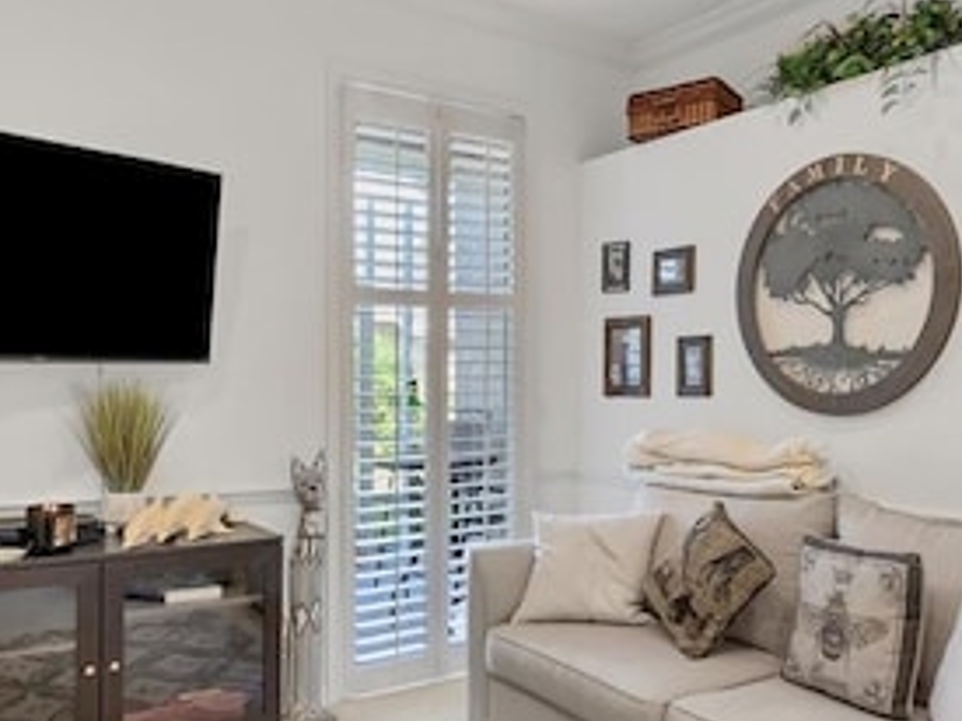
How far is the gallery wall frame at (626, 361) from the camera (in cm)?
424.6
